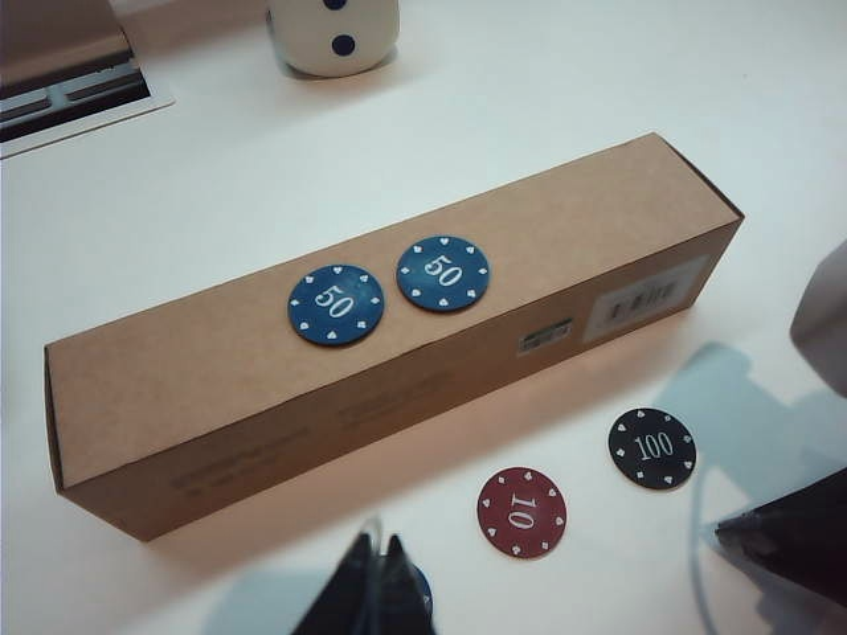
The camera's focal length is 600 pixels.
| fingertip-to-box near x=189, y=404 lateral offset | Left: 8.2 cm. |
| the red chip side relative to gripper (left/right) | Right. |
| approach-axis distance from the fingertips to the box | 11.3 cm. |
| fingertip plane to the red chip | 12.5 cm. |
